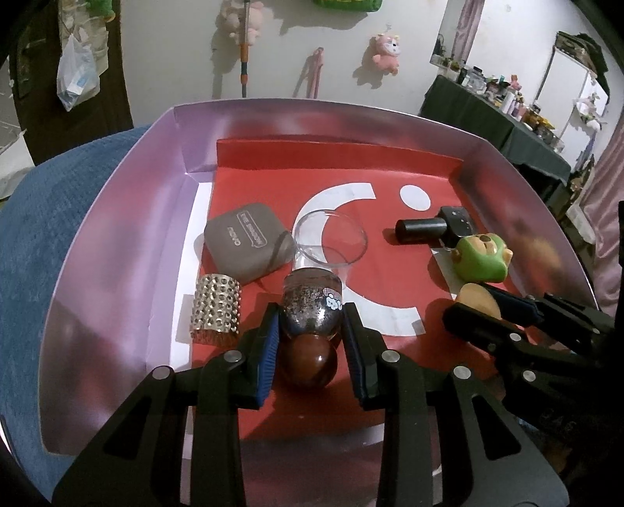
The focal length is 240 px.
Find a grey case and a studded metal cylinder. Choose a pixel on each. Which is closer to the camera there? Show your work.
Grey case: at (250, 241), depth ≈ 13.6 cm
Studded metal cylinder: at (217, 310), depth ≈ 10.3 cm
Compare the depths: 10.3 < 13.6
Answer: studded metal cylinder
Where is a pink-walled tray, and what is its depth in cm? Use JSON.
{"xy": [117, 218], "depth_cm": 9.5}
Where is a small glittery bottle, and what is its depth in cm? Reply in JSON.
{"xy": [312, 308], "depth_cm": 10.4}
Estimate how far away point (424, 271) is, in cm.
16.2
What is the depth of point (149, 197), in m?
0.130
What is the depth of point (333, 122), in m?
0.179
